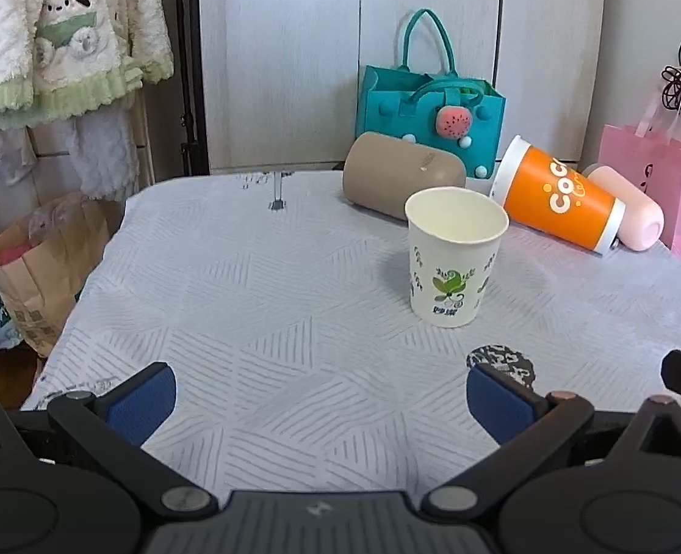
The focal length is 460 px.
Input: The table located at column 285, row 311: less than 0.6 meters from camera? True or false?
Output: True.
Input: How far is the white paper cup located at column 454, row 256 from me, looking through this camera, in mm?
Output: 273 millimeters.
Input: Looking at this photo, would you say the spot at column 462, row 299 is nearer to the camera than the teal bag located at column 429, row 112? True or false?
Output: True.
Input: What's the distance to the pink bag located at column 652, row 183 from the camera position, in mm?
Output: 844 millimeters.
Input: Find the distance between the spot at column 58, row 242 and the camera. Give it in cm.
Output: 84.5 centimeters.
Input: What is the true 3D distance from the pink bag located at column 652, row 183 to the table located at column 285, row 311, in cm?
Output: 94.4 centimeters.
